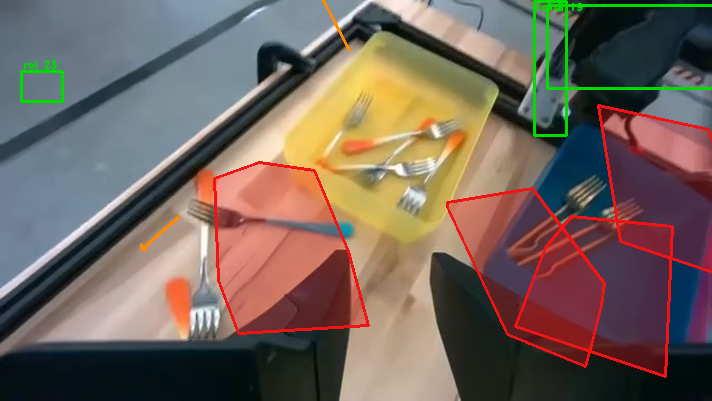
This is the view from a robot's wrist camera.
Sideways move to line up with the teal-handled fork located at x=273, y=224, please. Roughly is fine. Left: 11 cm
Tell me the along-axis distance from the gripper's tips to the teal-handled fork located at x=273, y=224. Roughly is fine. Around 27 cm
